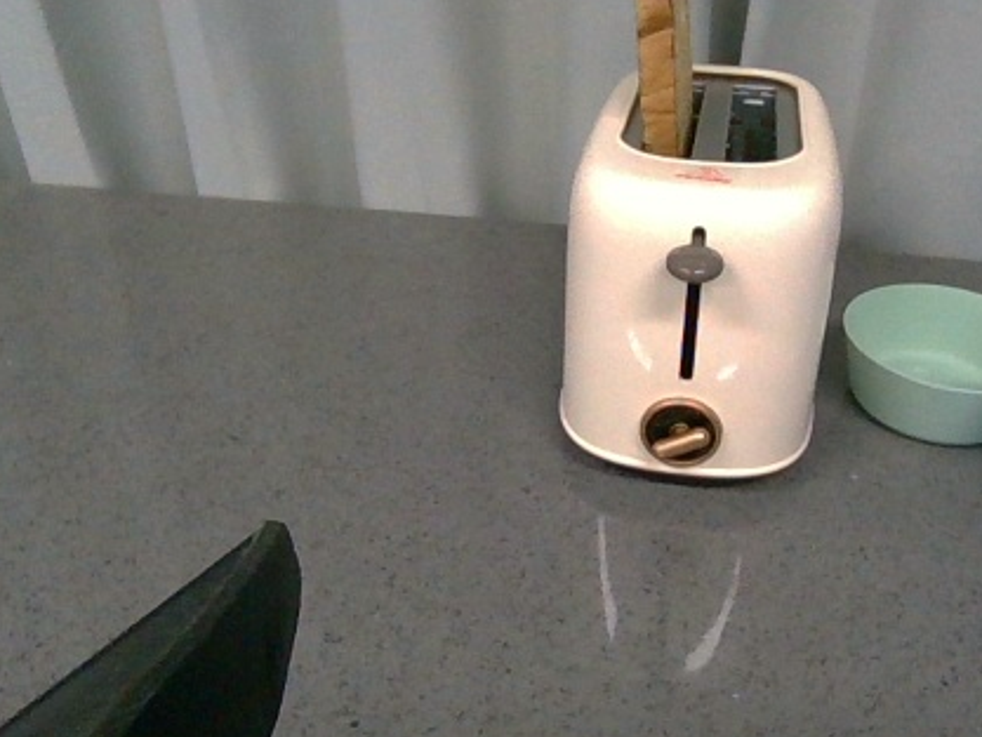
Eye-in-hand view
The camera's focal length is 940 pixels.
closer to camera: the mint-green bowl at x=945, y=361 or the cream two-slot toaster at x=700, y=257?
The cream two-slot toaster

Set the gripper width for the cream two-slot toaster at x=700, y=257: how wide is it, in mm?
121 mm

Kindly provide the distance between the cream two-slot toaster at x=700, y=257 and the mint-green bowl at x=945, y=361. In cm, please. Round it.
27 cm

